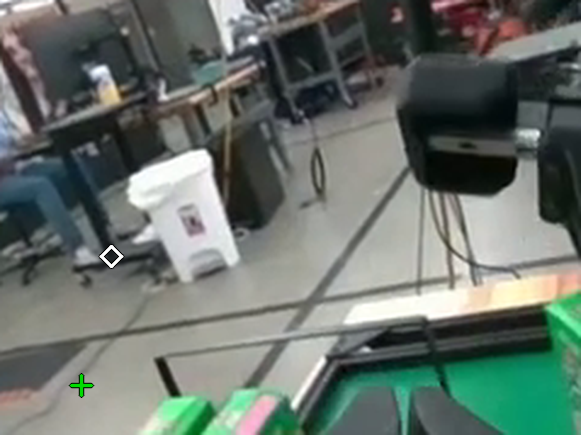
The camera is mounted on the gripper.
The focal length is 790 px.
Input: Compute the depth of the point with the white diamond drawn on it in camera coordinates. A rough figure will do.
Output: roughly 4.8 m
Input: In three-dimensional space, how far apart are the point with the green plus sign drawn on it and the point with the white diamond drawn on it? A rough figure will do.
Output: roughly 1.5 m
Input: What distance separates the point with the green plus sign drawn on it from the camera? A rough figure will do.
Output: roughly 3.4 m
